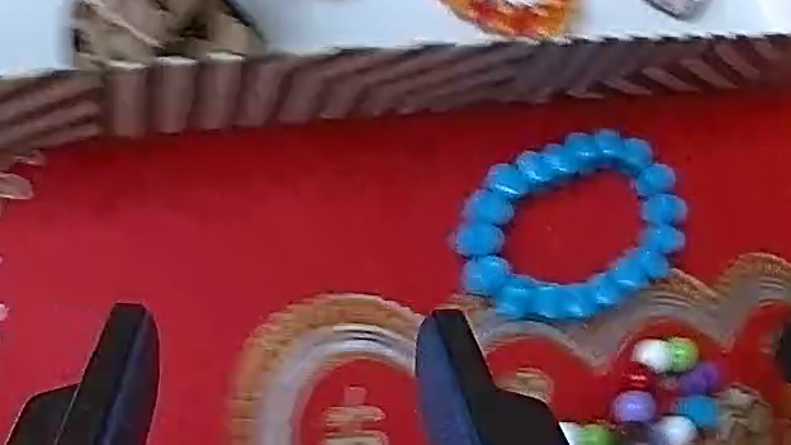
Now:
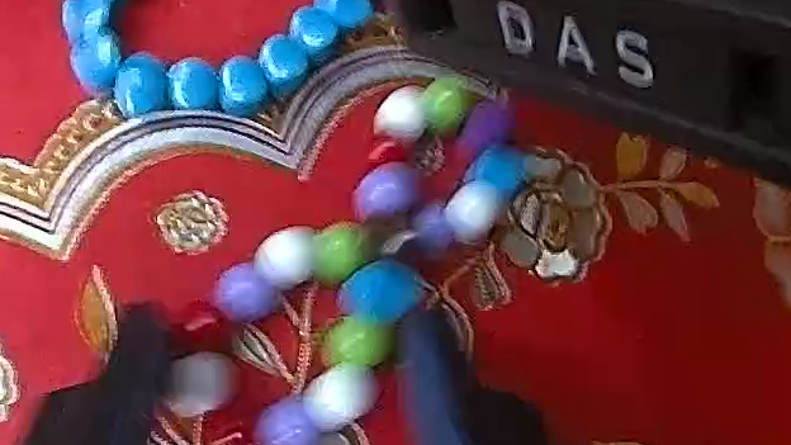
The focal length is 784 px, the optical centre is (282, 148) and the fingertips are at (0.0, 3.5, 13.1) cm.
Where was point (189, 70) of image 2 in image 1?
[543, 284]
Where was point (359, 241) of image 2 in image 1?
[611, 436]
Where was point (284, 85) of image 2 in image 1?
[603, 309]
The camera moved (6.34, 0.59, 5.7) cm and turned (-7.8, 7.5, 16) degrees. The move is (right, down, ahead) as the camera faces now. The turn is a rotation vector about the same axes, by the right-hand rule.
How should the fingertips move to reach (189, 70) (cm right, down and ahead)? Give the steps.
In image 1: (543, 284)
Lens distortion: too large to triangulate
Estimated depth ~ 13.9 cm
Right of the camera = (x - centre x) * depth / focal length = (189 - 282) * 13.9 / 784 = -1.6 cm
Down from the camera = (y - centre y) * depth / focal length = (70 - 148) * 13.9 / 784 = -1.4 cm
From the fingertips = (right, down, depth) - fingertips = (-1.6, -1.4, 13.9) - (0.0, 3.5, 13.1) = (-1.6, -4.9, 0.8) cm
Would the fingertips close on that exact spot? no
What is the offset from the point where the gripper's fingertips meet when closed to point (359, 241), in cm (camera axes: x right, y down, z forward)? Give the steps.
In image 1: (611, 436)
Lens distortion: too large to triangulate
Estimated depth ~ 13.5 cm
Right of the camera = (x - centre x) * depth / focal length = (359 - 282) * 13.5 / 784 = 1.3 cm
Down from the camera = (y - centre y) * depth / focal length = (241 - 148) * 13.5 / 784 = 1.6 cm
From the fingertips = (right, down, depth) - fingertips = (1.3, 1.6, 13.5) - (0.0, 3.5, 13.1) = (1.3, -1.9, 0.4) cm
Would the fingertips close on that exact spot? maybe
